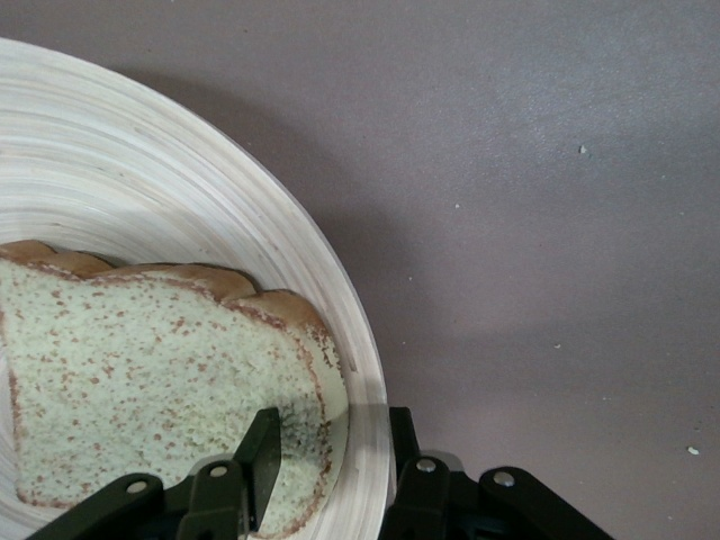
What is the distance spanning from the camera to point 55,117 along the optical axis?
0.501ft

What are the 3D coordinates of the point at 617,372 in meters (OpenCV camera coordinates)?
(0.117, 0.047, 0.199)

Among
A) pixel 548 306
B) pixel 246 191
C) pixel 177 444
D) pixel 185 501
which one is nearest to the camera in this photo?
pixel 185 501

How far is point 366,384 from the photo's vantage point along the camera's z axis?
6.14 inches

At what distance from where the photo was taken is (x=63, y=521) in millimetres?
96

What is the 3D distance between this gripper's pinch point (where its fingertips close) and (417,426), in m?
0.059

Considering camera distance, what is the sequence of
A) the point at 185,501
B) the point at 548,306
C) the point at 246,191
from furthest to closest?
1. the point at 548,306
2. the point at 246,191
3. the point at 185,501

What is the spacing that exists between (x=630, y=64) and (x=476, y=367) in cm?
14.2

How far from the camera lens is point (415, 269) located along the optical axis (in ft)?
0.635

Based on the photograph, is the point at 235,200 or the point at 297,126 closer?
the point at 235,200

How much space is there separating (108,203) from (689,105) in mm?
236

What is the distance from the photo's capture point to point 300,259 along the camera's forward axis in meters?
0.151

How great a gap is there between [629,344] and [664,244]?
0.047 m

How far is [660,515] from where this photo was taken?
0.212 m

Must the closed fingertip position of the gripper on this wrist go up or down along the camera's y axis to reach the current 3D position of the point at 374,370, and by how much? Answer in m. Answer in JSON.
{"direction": "up", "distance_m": 0.025}

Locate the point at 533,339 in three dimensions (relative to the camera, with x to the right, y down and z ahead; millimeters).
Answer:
(78, 31, 198)

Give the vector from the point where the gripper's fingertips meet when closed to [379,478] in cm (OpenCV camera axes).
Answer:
(1.7, 1.9, 0.1)

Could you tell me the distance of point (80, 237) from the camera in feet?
0.576

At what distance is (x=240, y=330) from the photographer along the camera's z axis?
15.2cm

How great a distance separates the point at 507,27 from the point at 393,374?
0.155 metres

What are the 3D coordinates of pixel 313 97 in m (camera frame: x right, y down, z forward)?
(-0.021, -0.073, 0.181)

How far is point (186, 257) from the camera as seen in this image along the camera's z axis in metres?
0.170

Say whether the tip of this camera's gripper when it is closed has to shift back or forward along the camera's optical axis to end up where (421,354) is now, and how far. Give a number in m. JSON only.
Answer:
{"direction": "forward", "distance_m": 0.037}

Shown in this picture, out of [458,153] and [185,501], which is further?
[458,153]

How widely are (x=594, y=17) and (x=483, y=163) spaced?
0.231ft

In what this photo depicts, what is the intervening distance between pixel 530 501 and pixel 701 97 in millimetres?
176

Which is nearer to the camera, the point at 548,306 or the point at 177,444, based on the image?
the point at 177,444
